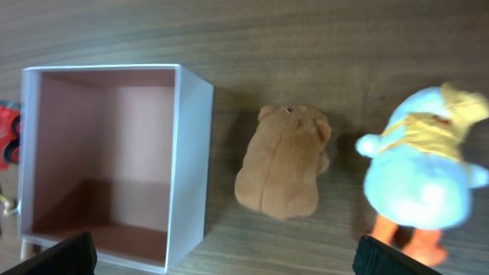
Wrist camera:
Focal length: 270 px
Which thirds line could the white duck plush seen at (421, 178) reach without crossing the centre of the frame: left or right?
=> right
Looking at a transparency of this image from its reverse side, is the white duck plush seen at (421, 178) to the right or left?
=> left
